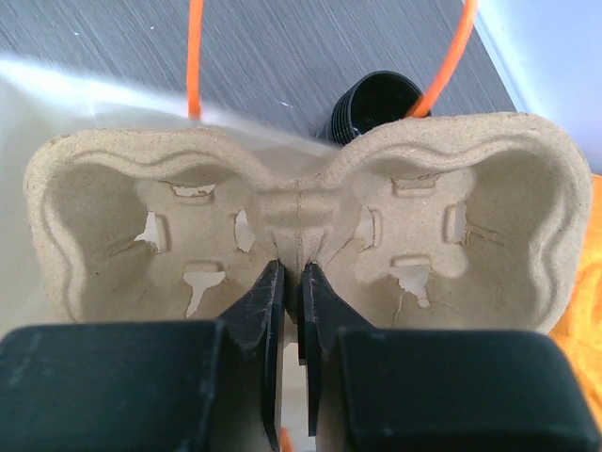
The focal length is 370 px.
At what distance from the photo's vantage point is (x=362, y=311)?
0.172 metres

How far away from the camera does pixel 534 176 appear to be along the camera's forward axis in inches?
5.33

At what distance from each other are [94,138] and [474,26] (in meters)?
0.588

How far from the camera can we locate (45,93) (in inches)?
14.00

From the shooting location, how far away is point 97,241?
0.155 metres

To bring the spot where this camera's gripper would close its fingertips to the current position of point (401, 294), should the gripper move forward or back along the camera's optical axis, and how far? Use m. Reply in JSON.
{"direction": "forward", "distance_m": 0.024}

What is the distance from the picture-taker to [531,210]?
0.463 ft

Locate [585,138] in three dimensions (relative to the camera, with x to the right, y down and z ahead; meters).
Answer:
(0.417, -0.128, 0.537)

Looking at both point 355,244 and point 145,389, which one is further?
point 355,244

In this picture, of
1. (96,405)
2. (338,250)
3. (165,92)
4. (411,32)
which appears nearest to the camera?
(96,405)

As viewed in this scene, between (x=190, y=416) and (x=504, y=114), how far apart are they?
0.130 meters

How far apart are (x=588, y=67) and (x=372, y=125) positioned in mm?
327

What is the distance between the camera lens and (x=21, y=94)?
349 millimetres

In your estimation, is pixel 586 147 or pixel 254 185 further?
pixel 586 147

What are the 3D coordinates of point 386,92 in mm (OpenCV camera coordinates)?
(82, -129, 358)

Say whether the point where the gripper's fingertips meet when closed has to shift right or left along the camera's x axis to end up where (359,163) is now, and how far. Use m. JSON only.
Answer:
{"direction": "right", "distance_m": 0.022}

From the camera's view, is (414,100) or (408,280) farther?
(414,100)

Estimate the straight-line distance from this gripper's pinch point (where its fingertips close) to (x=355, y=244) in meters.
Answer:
0.035

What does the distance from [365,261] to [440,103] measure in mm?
418

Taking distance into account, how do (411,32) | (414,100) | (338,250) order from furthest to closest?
1. (411,32)
2. (414,100)
3. (338,250)

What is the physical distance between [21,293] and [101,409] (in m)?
0.401

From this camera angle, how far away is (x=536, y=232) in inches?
5.50

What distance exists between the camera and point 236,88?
1.370 ft

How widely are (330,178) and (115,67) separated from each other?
1.161 ft

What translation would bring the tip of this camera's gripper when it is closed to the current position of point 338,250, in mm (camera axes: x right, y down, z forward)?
(18, -8, 8)

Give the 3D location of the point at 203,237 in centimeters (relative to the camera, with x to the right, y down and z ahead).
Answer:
(-4.7, 0.6, 17.6)

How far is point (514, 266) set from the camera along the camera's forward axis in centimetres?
15.1
